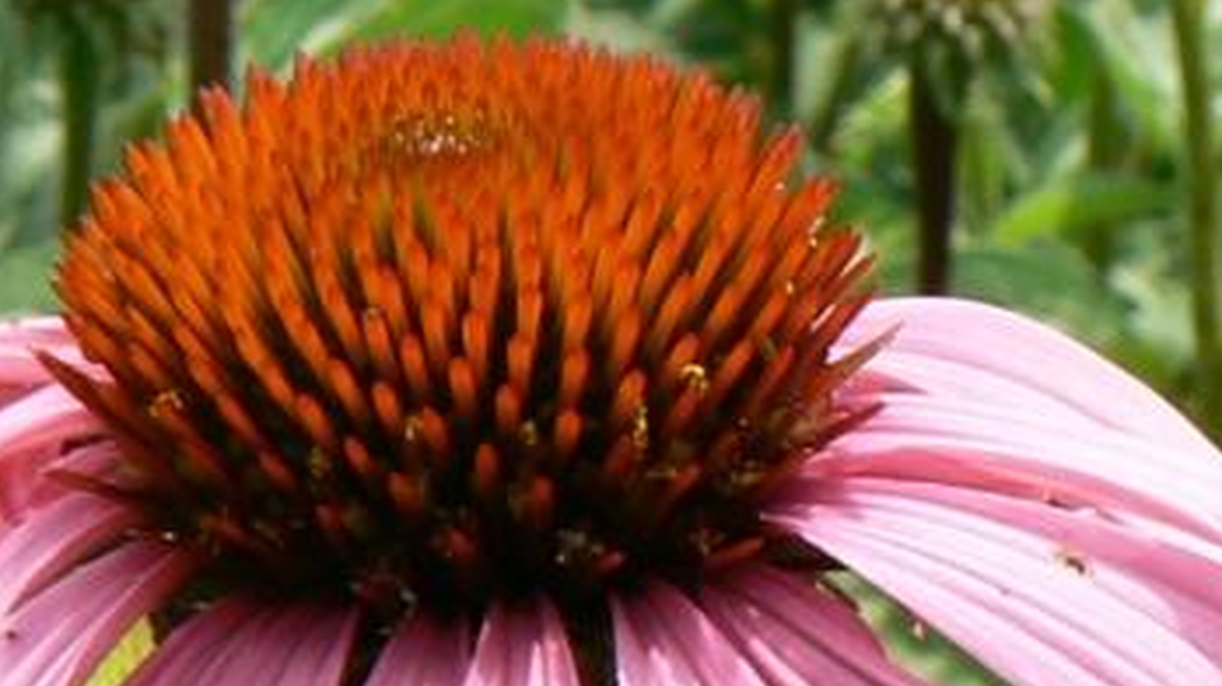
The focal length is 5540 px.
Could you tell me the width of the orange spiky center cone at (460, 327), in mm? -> About 37 millimetres
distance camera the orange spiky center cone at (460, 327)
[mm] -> About 267 millimetres
